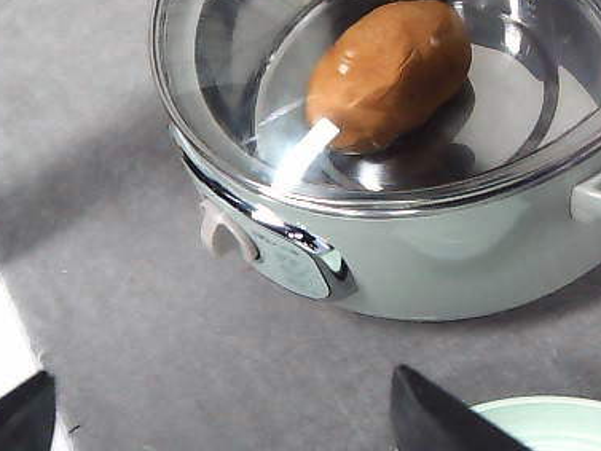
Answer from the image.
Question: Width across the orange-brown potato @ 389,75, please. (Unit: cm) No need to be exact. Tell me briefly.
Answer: The orange-brown potato @ 389,75 is roughly 8 centimeters across.

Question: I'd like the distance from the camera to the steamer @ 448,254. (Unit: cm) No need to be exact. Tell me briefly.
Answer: The steamer @ 448,254 sits 29 centimeters from the camera.

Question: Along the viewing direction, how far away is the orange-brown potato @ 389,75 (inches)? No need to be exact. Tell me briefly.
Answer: The depth of the orange-brown potato @ 389,75 is 14 inches.

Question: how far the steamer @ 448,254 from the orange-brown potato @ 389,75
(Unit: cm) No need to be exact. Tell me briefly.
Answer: The distance separating the steamer @ 448,254 and the orange-brown potato @ 389,75 is roughly 10 centimeters.

